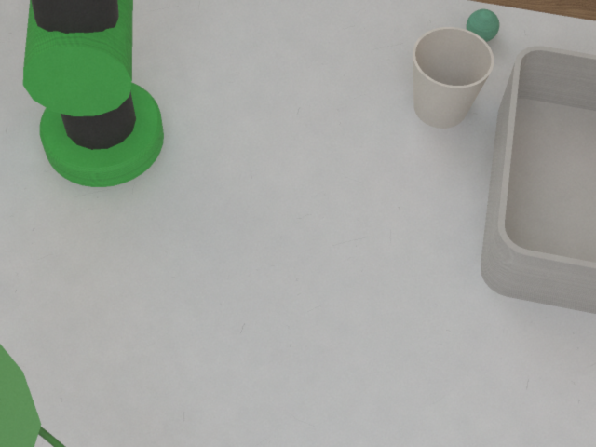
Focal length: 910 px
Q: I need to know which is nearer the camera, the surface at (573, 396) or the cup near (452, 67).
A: the surface at (573, 396)
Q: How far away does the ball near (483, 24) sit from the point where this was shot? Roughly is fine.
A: approximately 109 centimetres
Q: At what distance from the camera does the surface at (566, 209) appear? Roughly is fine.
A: approximately 99 centimetres
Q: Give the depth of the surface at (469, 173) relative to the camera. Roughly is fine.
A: approximately 101 centimetres
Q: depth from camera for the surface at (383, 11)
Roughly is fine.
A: approximately 114 centimetres
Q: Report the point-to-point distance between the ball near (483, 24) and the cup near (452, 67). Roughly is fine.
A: approximately 8 centimetres
